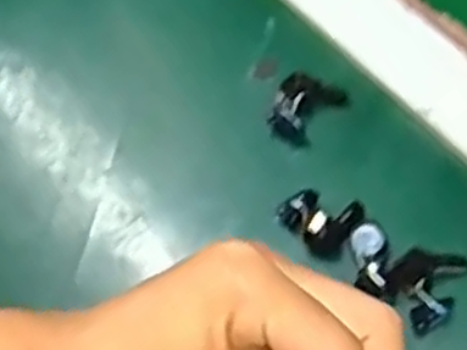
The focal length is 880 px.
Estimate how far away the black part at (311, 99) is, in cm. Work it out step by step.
Edges: (319, 79), (291, 144)
Actual size ≈ 3.2 cm
Apparent size = √((319 − 291)² + (144 − 79)²) = 71 px
Depth = focal length × actual size / apparent size = 880 × 3.2 / 71 = 39.7 cm
